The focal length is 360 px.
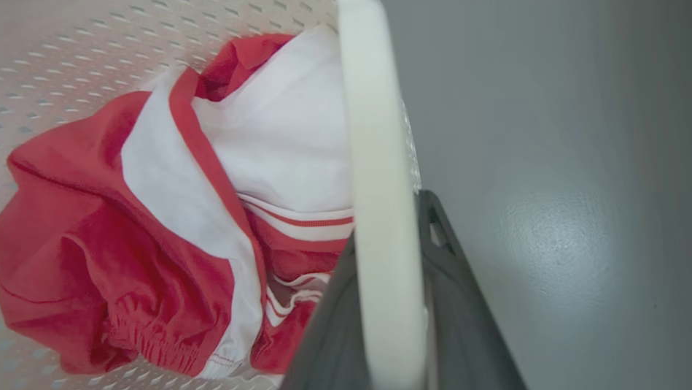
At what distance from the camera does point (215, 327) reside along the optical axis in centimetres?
20.9

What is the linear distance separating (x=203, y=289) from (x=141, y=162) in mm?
76

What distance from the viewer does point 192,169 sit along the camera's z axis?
0.642ft

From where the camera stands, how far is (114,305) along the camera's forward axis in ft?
0.712

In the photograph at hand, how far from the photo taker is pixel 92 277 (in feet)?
0.717

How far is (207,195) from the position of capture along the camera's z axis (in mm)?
197

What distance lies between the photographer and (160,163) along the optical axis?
0.195 metres

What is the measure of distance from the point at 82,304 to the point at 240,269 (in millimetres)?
108

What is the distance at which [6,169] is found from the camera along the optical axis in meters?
0.237

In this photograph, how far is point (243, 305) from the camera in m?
0.197

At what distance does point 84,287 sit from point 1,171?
0.092m

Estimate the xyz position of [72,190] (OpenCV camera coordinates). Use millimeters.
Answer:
(-163, -3, 228)

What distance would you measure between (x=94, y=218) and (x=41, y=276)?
0.144 ft

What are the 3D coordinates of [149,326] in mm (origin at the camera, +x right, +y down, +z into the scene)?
(-108, 72, 213)

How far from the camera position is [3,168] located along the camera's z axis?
9.30 inches

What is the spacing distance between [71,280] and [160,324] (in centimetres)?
6.3

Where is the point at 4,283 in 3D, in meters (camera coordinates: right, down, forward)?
(-0.194, 0.050, 0.219)

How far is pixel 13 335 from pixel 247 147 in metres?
0.200
